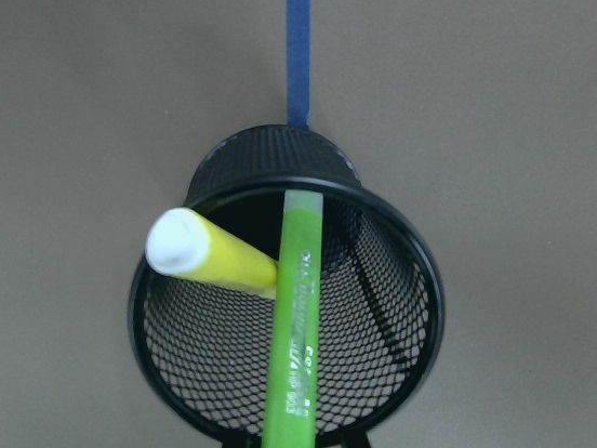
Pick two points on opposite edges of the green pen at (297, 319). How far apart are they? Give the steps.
Real size ≈ 1.2 cm
Edge pixels: (274, 318), (317, 321)
Size in the image = √((317 − 274)² + (321 − 318)²) = 43 px
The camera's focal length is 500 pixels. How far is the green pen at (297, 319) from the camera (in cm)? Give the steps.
Distance = focal length × real size / size in the image = 500 × 1.2 / 43 = 14.0 cm
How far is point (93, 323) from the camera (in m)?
0.251
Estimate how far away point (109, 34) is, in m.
0.211
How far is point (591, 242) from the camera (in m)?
0.236
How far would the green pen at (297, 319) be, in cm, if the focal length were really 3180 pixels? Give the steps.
Distance = focal length × real size / size in the image = 3180 × 1.2 / 43 = 88.7 cm
